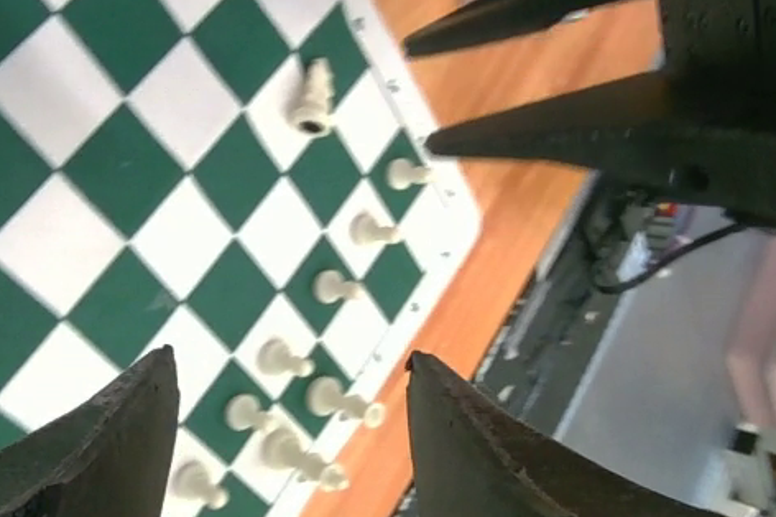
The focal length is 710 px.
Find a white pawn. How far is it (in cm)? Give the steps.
Position in the image: (327, 399)
Endpoints: (306, 392), (385, 410)
Size in the image = sqrt((385 - 306)**2 + (410 - 392)**2) = 81 px
Actual size ~ 4.0 cm
Distance = focal length * actual size / size in the image = 710 * 4.0 / 81 = 35.1 cm
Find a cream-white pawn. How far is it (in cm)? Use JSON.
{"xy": [283, 448], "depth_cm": 33.0}
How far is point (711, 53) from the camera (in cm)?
19.5
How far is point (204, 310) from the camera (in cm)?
29.8
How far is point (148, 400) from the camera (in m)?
0.12
